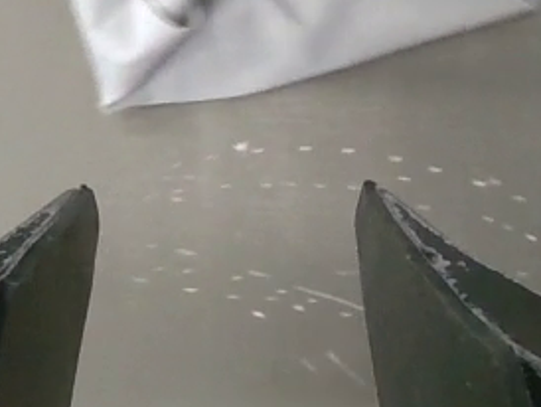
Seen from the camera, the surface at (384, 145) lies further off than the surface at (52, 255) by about 0.139 m.
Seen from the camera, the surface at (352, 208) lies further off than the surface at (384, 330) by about 0.129 m.
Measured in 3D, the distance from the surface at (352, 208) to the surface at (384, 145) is 0.023 m.
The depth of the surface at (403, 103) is 0.252 m.
